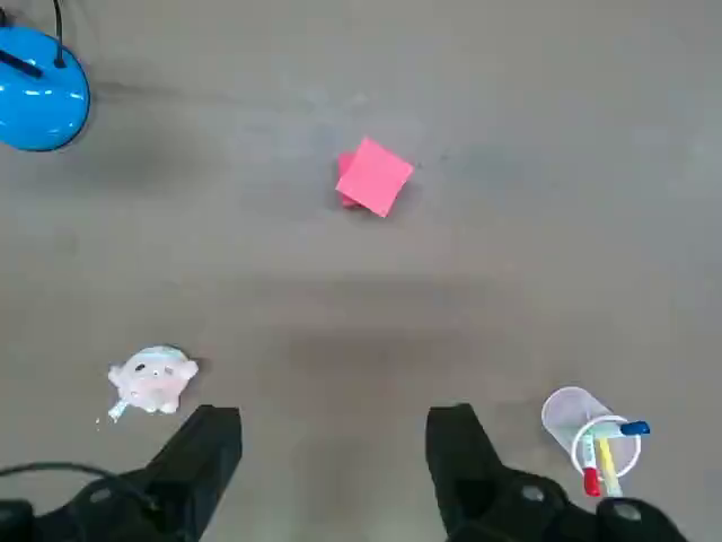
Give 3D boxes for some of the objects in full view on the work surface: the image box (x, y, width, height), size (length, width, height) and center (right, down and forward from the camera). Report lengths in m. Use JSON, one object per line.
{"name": "pink plush toy", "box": [108, 346, 91, 75], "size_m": [0.101, 0.085, 0.053], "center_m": [-0.270, 0.141, 0.574]}

